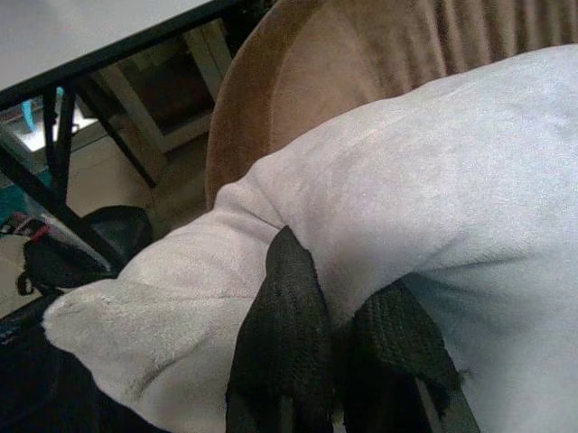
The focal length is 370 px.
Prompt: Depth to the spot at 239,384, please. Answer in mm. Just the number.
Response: 61

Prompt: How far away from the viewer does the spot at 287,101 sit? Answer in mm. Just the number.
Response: 429

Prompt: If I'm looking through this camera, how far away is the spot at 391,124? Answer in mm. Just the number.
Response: 89

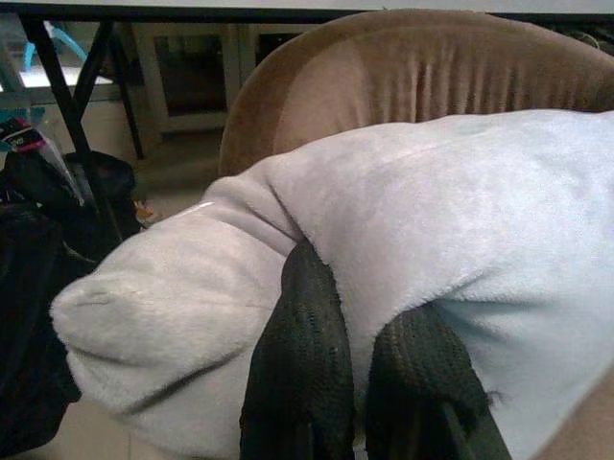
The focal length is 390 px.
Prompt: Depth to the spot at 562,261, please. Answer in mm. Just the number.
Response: 78

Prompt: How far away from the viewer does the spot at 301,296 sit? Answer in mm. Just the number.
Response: 68

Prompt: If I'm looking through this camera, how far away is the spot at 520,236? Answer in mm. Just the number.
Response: 74

